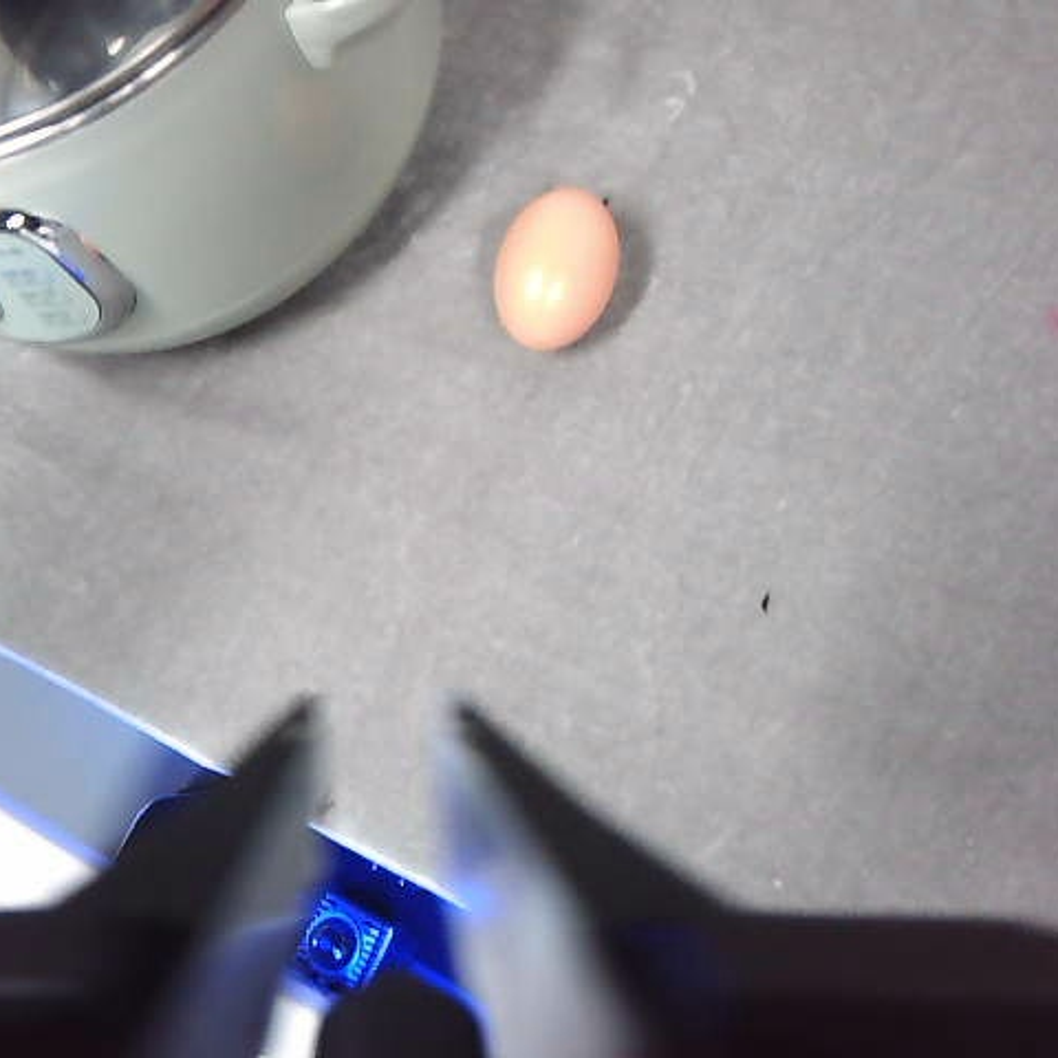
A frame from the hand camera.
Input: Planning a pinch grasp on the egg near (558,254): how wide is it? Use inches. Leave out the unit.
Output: 1.7
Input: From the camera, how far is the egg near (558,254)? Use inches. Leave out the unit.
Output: 13.5
